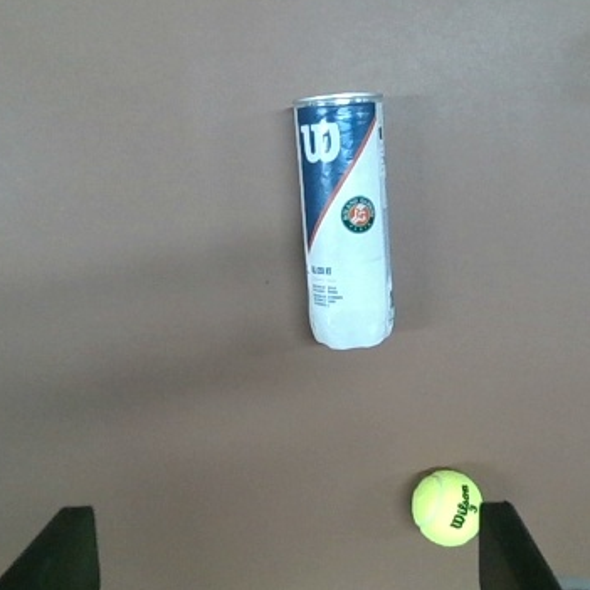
the can max extent	8.1 inches
width (the can)	2.7 inches
the can z-depth	19.7 inches
